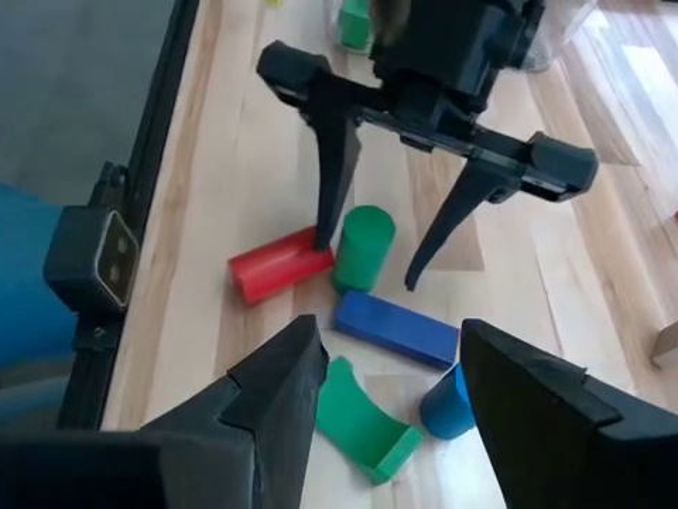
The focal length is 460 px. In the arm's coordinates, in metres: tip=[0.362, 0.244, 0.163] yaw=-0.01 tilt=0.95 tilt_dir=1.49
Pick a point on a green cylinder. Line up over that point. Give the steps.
Green cylinder: at (369, 228)
Going straight down, the gripper lands at: (340, 462)
Gap right in the image ≈ 0.009 m
Gap up in the image ≈ 0.110 m
Image right, in the arm's axes = (cos(yaw), sin(yaw)) = (cos(-0.01), sin(-0.01)) = (1.000, -0.010)
Image up, in the arm's axes = (-sin(yaw), cos(yaw)) = (0.010, 1.000)
Move = gap right × image right + gap up × image up = 0.009 × (1.000, -0.010) + 0.110 × (0.010, 1.000) = (0.010, 0.110) m
New position = tip + move = (0.362, 0.244) + (0.010, 0.110) = (0.372, 0.354) m
Length of the move = √(0.010² + 0.110²) = 0.110 m
Lined up before moving (within 0.02 m)? 0.110 ≥ 0.02, so no
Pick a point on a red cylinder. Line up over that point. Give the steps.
Red cylinder: at (278, 263)
Going straight down, the gripper lands at: (340, 462)
Gap right in the image ≈ -0.041 m
Gap up in the image ≈ 0.104 m
Image right, in the arm's axes = (cos(yaw), sin(yaw)) = (cos(-0.01), sin(-0.01)) = (1.000, -0.010)
Image up, in the arm's axes = (-sin(yaw), cos(yaw)) = (0.010, 1.000)
Move = gap right × image right + gap up × image up = -0.041 × (1.000, -0.010) + 0.104 × (0.010, 1.000) = (-0.040, 0.104) m
New position = tip + move = (0.362, 0.244) + (-0.040, 0.104) = (0.322, 0.348) m
Length of the move = √((-0.040)² + 0.104²) = 0.111 m
Lined up before moving (within 0.02 m)? 0.111 ≥ 0.02, so no
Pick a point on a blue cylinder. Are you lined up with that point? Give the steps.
Blue cylinder: at (445, 410)
Going straight down, the gripper lands at: (340, 462)
Gap right in the image ≈ 0.050 m
Gap up in the image ≈ 0.020 m
Image right, in the arm's axes = (cos(yaw), sin(yaw)) = (cos(-0.01), sin(-0.01)) = (1.000, -0.010)
Image up, in the arm's axes = (-sin(yaw), cos(yaw)) = (0.010, 1.000)
Move = gap right × image right + gap up × image up = 0.050 × (1.000, -0.010) + 0.020 × (0.010, 1.000) = (0.050, 0.019) m
New position = tip + move = (0.362, 0.244) + (0.050, 0.019) = (0.412, 0.263) m
Length of the move = √(0.050² + 0.019²) = 0.053 m
Lined up (within 0.02 m)? 0.053 ≥ 0.02, so no
